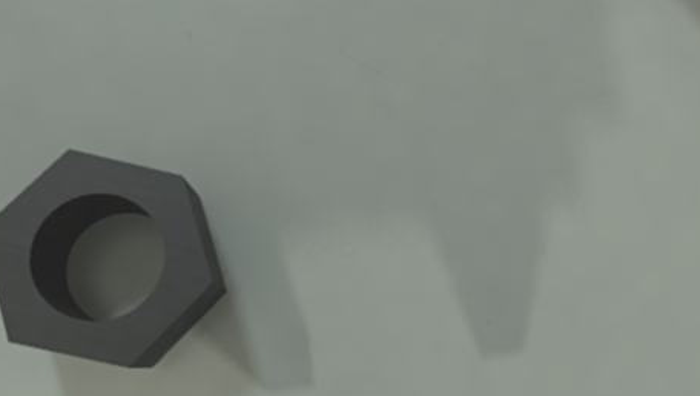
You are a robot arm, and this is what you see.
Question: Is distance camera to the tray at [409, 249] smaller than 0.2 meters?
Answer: Yes.

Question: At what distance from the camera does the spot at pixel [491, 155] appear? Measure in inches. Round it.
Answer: About 5 inches.

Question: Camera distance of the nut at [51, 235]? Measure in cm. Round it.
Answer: About 11 centimeters.

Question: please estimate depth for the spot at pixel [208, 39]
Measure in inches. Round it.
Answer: About 5 inches.

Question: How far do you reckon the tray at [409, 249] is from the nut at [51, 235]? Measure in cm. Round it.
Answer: About 5 centimeters.

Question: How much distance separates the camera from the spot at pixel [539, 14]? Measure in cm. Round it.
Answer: About 13 centimeters.

